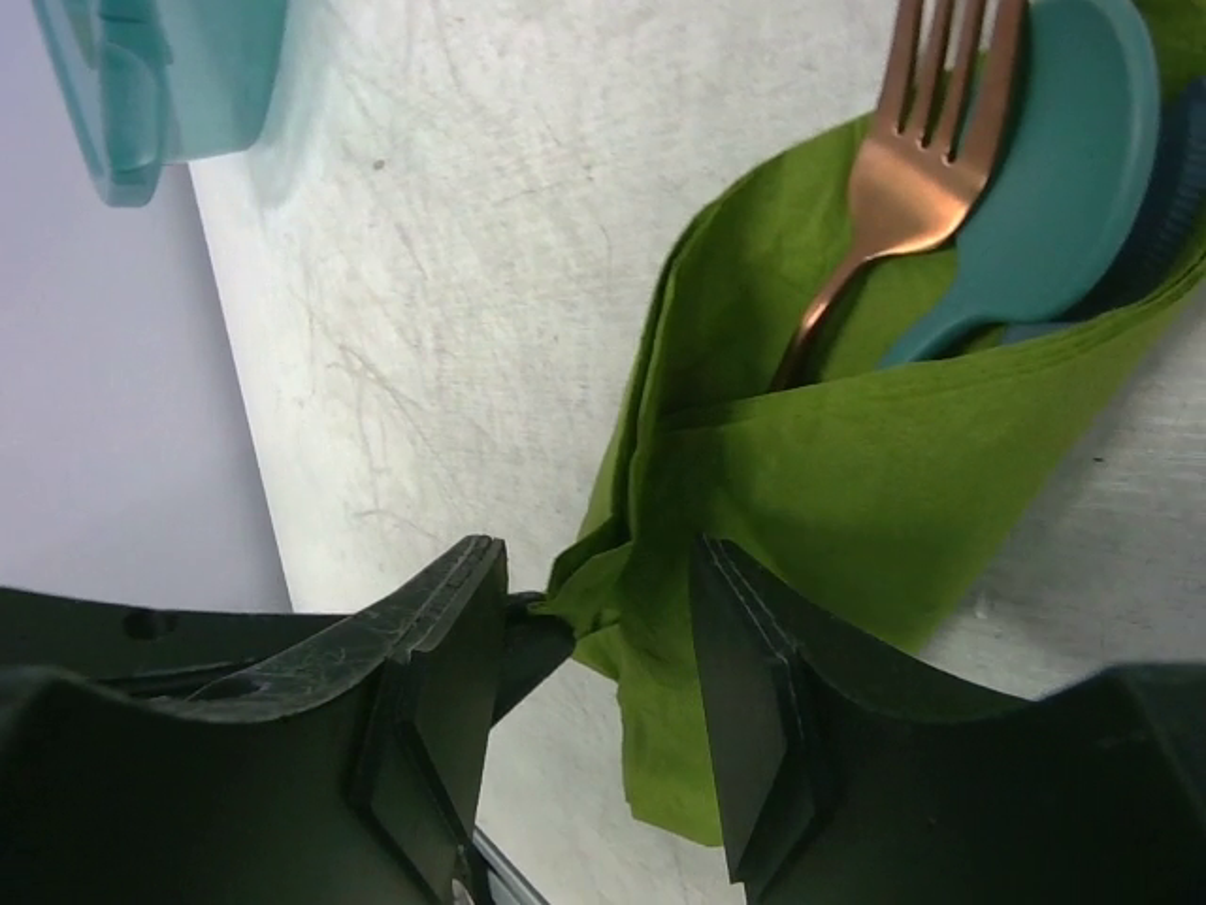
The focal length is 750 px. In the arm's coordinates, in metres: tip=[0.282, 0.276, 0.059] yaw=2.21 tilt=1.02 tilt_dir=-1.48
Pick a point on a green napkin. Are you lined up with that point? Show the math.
Green napkin: at (877, 485)
Spot straight below the gripper: (601, 537)
Offset right in the image ≈ 0.041 m
Offset up in the image ≈ 0.020 m
Image right, in the arm's axes = (cos(yaw), sin(yaw)) = (cos(2.21), sin(2.21)) = (-0.597, 0.803)
Image up, in the arm's axes = (-sin(yaw), cos(yaw)) = (-0.803, -0.597)
Move = offset right * image right + offset up * image up = 0.041 * (-0.597, 0.803) + 0.020 * (-0.803, -0.597) = (-0.041, 0.021) m
Target = tip + move = (0.282, 0.276) + (-0.041, 0.021) = (0.241, 0.297) m
Distance to move = sqrt((-0.041)^2 + 0.021^2) = 0.046 m
Lined up (within 0.02 m)? 0.046 >= 0.02, so no
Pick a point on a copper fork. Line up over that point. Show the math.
Copper fork: at (918, 178)
Spot straight below the gripper: (601, 537)
Offset right in the image ≈ 0.030 m
Offset up in the image ≈ 0.070 m
Image right, in the arm's axes = (cos(yaw), sin(yaw)) = (cos(2.21), sin(2.21)) = (-0.597, 0.803)
Image up, in the arm's axes = (-sin(yaw), cos(yaw)) = (-0.803, -0.597)
Move = offset right * image right + offset up * image up = 0.030 * (-0.597, 0.803) + 0.070 * (-0.803, -0.597) = (-0.074, -0.018) m
Target = tip + move = (0.282, 0.276) + (-0.074, -0.018) = (0.208, 0.258) m
Distance to move = sqrt((-0.074)^2 + (-0.018)^2) = 0.076 m
Already lined up (within 0.02 m)? 0.076 >= 0.02, so no
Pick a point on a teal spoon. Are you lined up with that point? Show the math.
Teal spoon: at (1048, 227)
Spot straight below the gripper: (601, 537)
Offset right in the image ≈ 0.056 m
Offset up in the image ≈ 0.065 m
Image right, in the arm's axes = (cos(yaw), sin(yaw)) = (cos(2.21), sin(2.21)) = (-0.597, 0.803)
Image up, in the arm's axes = (-sin(yaw), cos(yaw)) = (-0.803, -0.597)
Move = offset right * image right + offset up * image up = 0.056 * (-0.597, 0.803) + 0.065 * (-0.803, -0.597) = (-0.086, 0.006) m
Target = tip + move = (0.282, 0.276) + (-0.086, 0.006) = (0.196, 0.282) m
Distance to move = sqrt((-0.086)^2 + 0.006^2) = 0.086 m
Lined up (within 0.02 m)? 0.086 >= 0.02, so no
